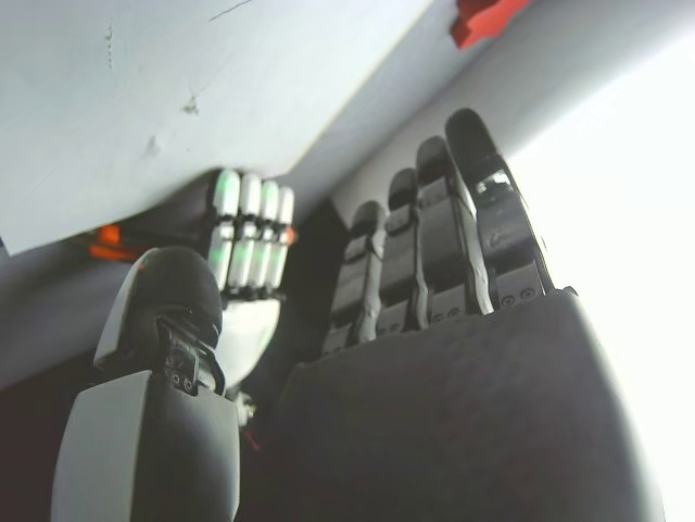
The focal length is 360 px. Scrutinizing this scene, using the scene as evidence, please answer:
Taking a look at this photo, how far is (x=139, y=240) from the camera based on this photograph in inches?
10.40

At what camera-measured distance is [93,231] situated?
0.815ft

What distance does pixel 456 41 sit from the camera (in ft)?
0.895

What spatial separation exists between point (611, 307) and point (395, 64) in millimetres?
354

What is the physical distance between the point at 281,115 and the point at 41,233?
0.540 feet

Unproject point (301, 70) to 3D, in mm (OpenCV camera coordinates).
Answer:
(-41, -121, 209)

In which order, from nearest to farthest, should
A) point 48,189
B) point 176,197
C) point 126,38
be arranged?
point 126,38, point 48,189, point 176,197

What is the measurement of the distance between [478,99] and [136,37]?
327 millimetres

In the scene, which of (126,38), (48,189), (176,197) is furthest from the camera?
(176,197)

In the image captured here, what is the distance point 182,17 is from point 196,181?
0.146 metres

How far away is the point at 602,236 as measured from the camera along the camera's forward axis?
382mm

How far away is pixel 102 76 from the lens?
0.137 metres

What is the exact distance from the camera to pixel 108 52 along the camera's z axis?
12.9cm

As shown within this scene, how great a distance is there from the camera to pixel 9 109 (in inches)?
4.94

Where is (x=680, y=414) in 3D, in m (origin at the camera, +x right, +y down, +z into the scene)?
(0.363, 0.161, 0.412)

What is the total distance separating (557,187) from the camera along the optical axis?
380 mm

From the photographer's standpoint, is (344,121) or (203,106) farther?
(344,121)

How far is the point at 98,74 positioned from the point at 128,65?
0.46 inches

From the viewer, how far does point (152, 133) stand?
186mm

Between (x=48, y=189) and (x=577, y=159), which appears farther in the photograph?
(x=577, y=159)

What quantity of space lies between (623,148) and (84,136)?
16.11 inches

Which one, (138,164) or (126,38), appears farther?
(138,164)

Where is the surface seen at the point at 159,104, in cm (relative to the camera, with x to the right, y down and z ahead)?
(-10.2, -8.3, 17.0)
